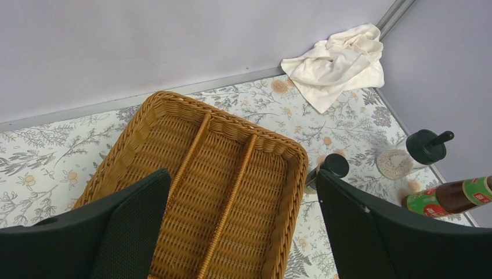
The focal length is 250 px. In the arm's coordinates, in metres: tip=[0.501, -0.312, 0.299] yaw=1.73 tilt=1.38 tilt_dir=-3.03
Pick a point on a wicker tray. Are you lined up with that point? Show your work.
Wicker tray: at (238, 232)
Going straight down, the gripper lands at: (204, 238)
Gap right in the image ~ 0.053 m
Gap up in the image ~ 0.011 m
Image right, in the arm's axes = (cos(yaw), sin(yaw)) = (cos(1.73), sin(1.73)) = (-0.159, 0.987)
Image up, in the arm's axes = (-sin(yaw), cos(yaw)) = (-0.987, -0.159)
Move = gap right * image right + gap up * image up = 0.053 * (-0.159, 0.987) + 0.011 * (-0.987, -0.159) = (-0.019, 0.051) m
Target = tip + move = (0.501, -0.312) + (-0.019, 0.051) = (0.482, -0.261) m
Length of the move = sqrt((-0.019)**2 + 0.051**2) = 0.054 m
Lined up (within 0.02 m)? 0.054 >= 0.02, so no
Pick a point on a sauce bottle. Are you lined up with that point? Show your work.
Sauce bottle: at (449, 199)
Going straight down, the gripper lands at: (204, 238)
Gap right in the image ~ 0.389 m
Gap up in the image ~ 0.057 m
Image right, in the arm's axes = (cos(yaw), sin(yaw)) = (cos(1.73), sin(1.73)) = (-0.159, 0.987)
Image up, in the arm's axes = (-sin(yaw), cos(yaw)) = (-0.987, -0.159)
Move = gap right * image right + gap up * image up = 0.389 * (-0.159, 0.987) + 0.057 * (-0.987, -0.159) = (-0.118, 0.375) m
Target = tip + move = (0.501, -0.312) + (-0.118, 0.375) = (0.383, 0.063) m
Length of the move = sqrt((-0.118)**2 + 0.375**2) = 0.393 m
Lined up (within 0.02 m)? 0.393 >= 0.02, so no
